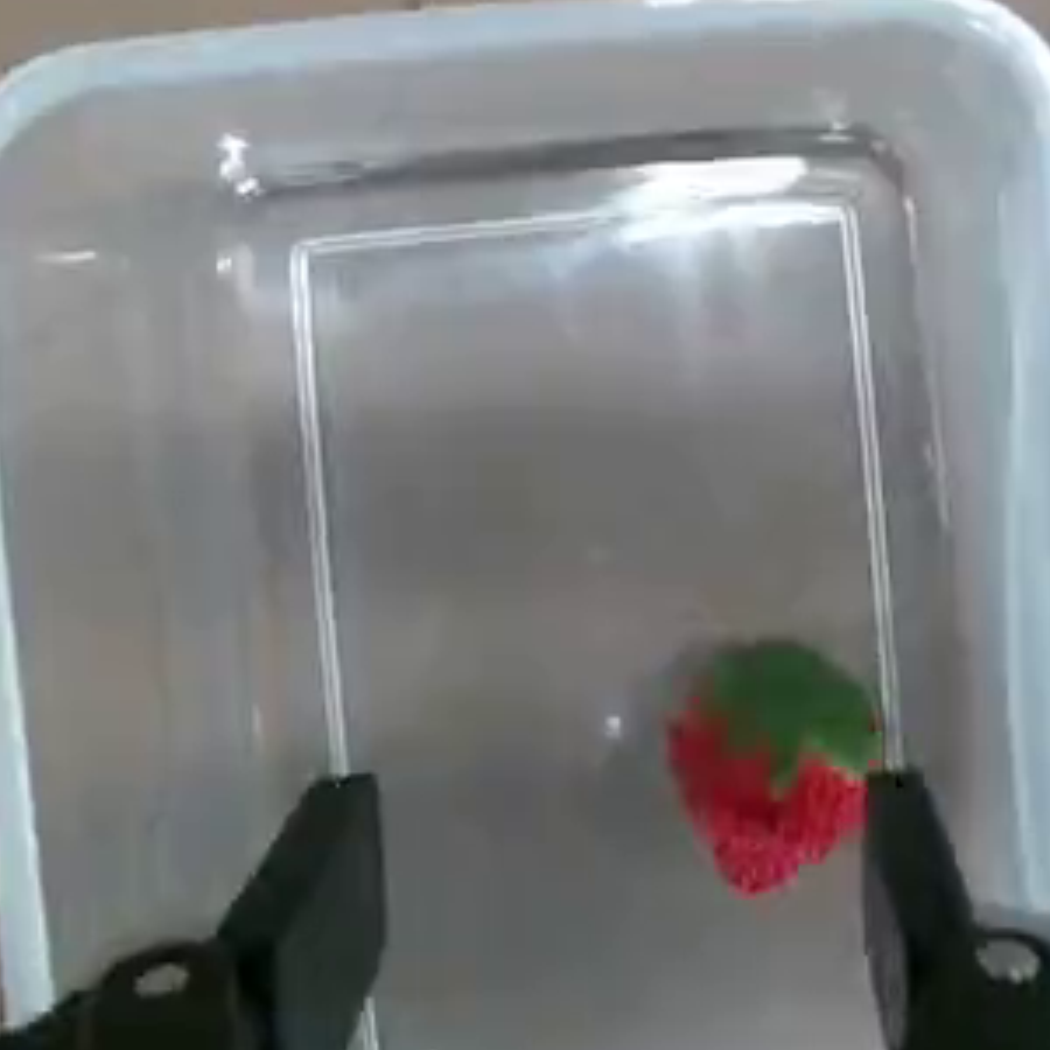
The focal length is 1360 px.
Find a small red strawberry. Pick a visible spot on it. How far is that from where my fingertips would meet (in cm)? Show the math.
Where the fingertips would meet: at (630, 820), depth: about 15.6 cm
Small red strawberry: at (768, 785), depth: about 19.9 cm
Ahead = object depth - fingertip depth = 19.9 - 15.6 = 4.3 cm
Right of the fingertips: about 1.8 cm
Down from the fingertips: about 1.0 cm
Distance = sqrt(ahead^2 + right^2 + down^2) = sqrt(4.3^2 + 1.8^2 + 1.0^2) = 4.8 cm
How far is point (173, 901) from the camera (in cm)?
20.4
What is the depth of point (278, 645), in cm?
21.7
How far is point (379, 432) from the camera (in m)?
0.215
